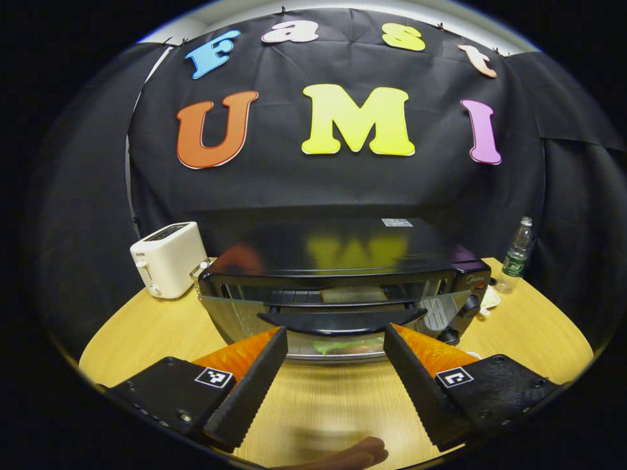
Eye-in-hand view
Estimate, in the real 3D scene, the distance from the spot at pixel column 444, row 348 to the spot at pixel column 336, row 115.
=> Estimated: 65.6 cm.
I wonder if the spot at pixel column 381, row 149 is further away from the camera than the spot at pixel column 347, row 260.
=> Yes.
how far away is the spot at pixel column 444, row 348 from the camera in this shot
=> The spot at pixel column 444, row 348 sits about 8.5 cm away.
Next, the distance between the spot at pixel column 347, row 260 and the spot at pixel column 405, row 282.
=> Best guess: 6.5 cm.
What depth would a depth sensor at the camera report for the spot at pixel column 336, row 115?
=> Looks like 53.0 cm.
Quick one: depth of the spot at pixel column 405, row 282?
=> Maybe 18.2 cm.
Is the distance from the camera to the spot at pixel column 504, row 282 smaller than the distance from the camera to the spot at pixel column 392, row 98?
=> Yes.
